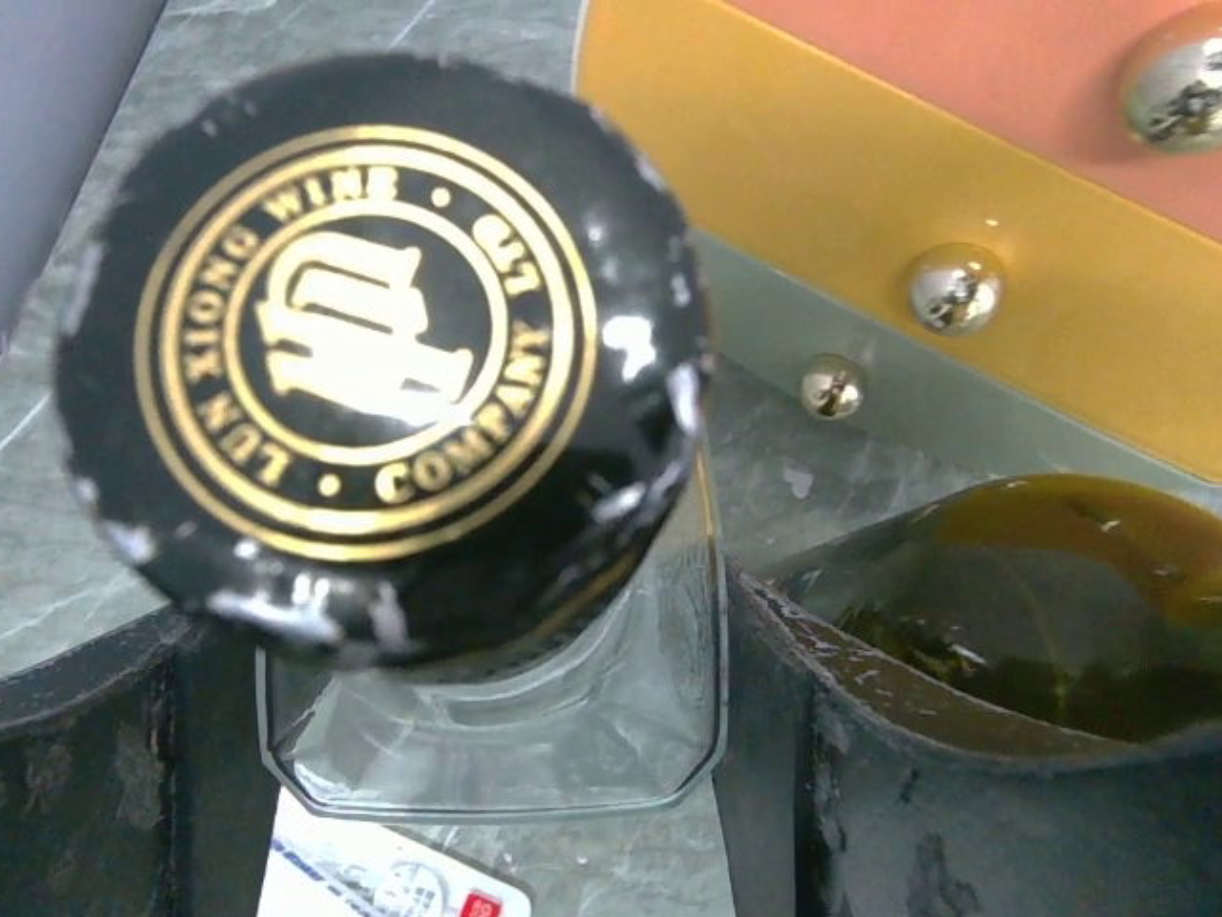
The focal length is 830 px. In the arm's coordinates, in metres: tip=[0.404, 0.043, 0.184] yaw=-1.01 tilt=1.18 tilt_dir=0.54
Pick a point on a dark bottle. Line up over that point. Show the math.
Dark bottle: pixel (1062, 591)
Where the gripper would land: (506, 560)
Error right in the picture: about 0.079 m
Error up in the picture: about -0.008 m
Picture right, in the arm's axes = (cos(yaw), sin(yaw)) = (cos(-1.01), sin(-1.01)) = (0.532, -0.847)
Picture up, in the arm's axes = (-sin(yaw), cos(yaw)) = (0.847, 0.532)
Move = error right * picture right + error up * picture up = 0.079 * (0.532, -0.847) + (-0.008) * (0.847, 0.532) = (0.035, -0.071) m
New position = tip + move = (0.404, 0.043) + (0.035, -0.071) = (0.439, -0.028) m
Distance to move = sqrt(0.035^2 + (-0.071)^2) = 0.079 m
Lined up already (within 0.02 m)? 0.079 >= 0.02, so no
